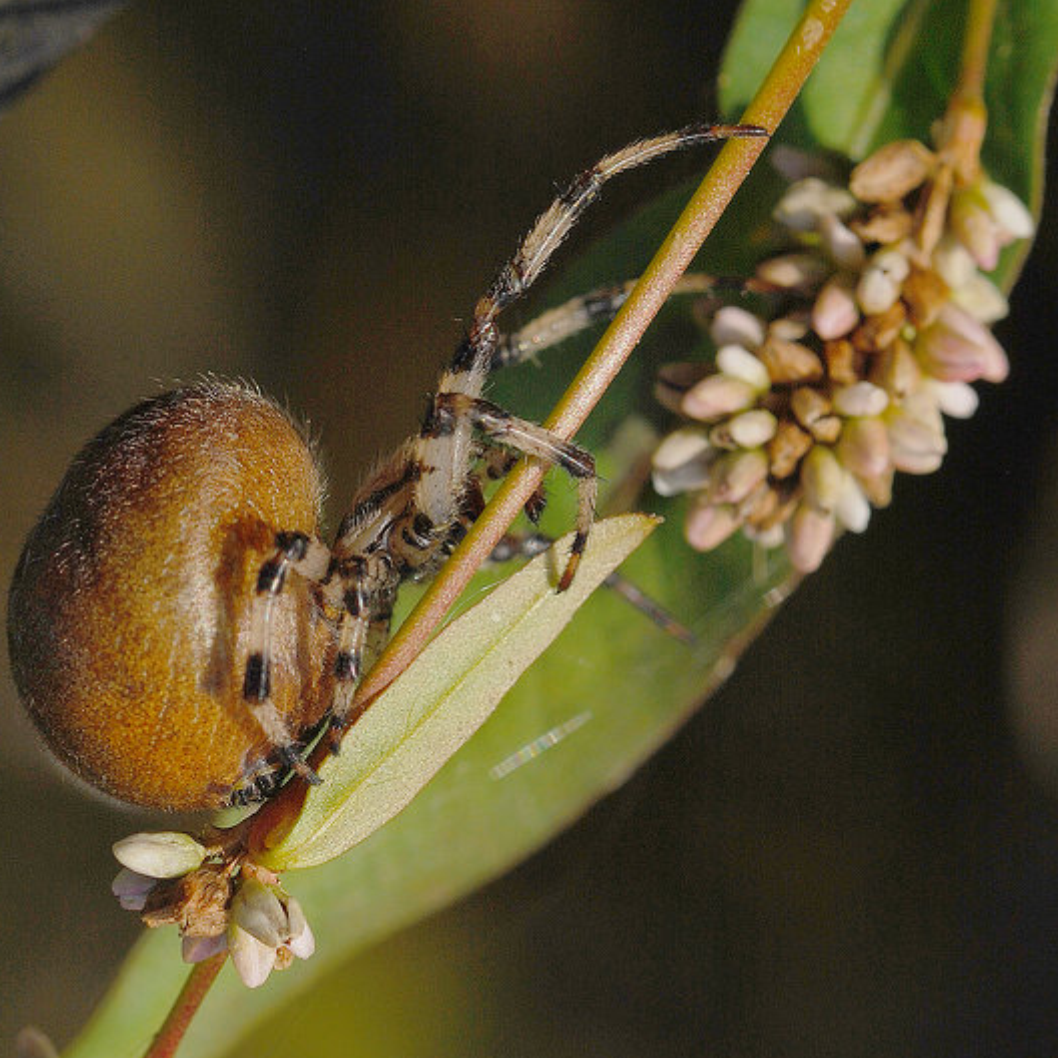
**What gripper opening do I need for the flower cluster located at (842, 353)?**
8 mm

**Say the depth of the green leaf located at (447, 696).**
64 mm

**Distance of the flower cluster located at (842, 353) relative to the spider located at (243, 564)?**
22 mm

